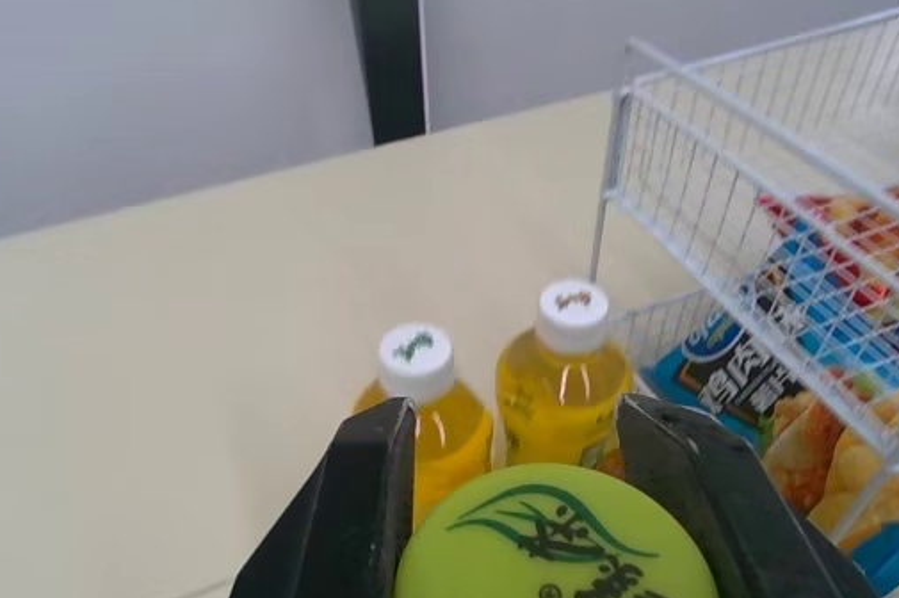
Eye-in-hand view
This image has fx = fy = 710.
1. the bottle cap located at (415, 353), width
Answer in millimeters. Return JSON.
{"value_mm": 27}
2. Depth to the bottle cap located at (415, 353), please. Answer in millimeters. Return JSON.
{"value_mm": 267}
